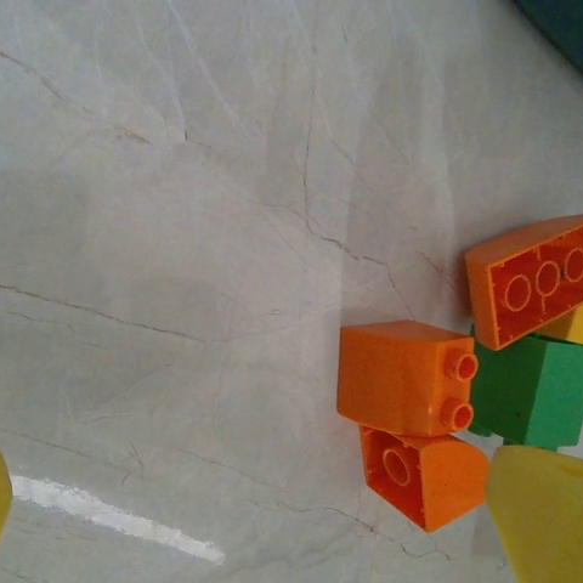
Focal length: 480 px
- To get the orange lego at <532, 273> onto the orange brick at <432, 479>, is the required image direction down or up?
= down
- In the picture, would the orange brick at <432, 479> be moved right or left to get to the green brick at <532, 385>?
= right
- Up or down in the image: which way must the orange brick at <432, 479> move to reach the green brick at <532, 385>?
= up
